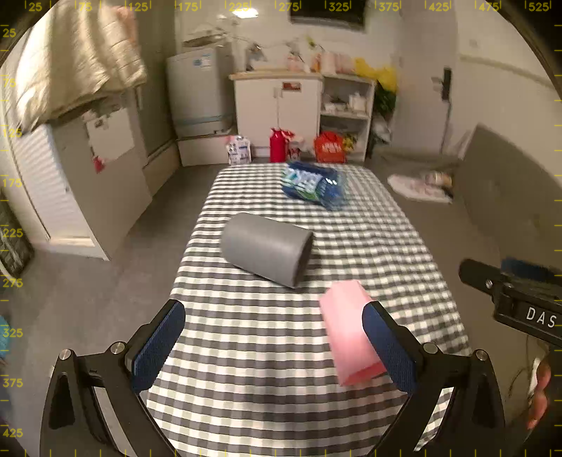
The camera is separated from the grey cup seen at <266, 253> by 23.6 cm.
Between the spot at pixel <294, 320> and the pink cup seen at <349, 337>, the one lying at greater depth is the spot at pixel <294, 320>.
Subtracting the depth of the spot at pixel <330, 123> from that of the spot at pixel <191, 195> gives -35.0 cm.
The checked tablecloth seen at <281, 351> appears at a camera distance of 20.7 cm.
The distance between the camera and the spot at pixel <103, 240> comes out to 93.3 cm.
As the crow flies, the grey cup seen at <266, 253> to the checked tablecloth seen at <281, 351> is 10.8 cm.
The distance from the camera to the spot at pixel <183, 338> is 21.5 cm.
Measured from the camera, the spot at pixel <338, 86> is 158.3 cm away.
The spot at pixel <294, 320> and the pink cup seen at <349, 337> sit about 8.1 cm from each other.
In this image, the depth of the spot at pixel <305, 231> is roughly 24.2 cm.
